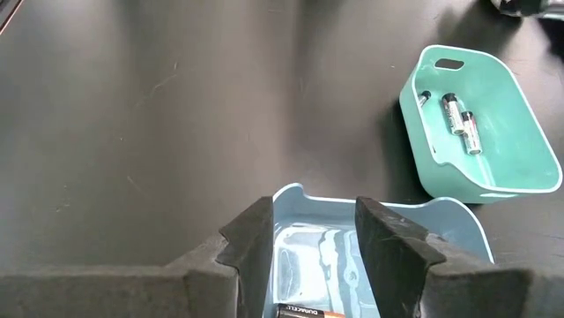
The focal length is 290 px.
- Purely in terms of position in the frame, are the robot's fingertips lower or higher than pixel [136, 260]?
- Higher
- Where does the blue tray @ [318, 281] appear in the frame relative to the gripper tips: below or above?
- Below
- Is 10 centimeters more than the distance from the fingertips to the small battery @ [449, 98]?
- No
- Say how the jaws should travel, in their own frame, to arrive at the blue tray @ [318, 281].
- 1.5 centimeters right / 10.0 centimeters down / 6.8 centimeters forward
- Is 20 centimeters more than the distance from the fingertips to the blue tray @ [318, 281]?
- Yes
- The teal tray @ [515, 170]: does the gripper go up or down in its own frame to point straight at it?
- Down
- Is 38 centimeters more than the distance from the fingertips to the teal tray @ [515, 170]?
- Yes
